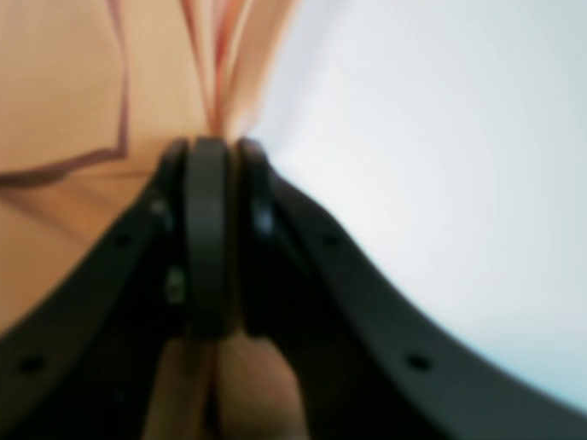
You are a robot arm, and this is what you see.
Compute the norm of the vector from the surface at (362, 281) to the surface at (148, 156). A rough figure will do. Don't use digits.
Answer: Seventy-five millimetres
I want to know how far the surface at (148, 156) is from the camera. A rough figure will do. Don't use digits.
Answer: One hundred twenty-four millimetres
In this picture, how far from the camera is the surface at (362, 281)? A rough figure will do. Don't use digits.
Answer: Seventy-five millimetres
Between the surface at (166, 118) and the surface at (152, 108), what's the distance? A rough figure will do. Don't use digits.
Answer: Five millimetres
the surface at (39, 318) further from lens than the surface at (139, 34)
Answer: No
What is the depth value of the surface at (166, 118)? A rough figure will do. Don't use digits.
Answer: One hundred twenty-three millimetres
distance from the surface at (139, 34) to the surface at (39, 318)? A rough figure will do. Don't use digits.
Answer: Ninety millimetres
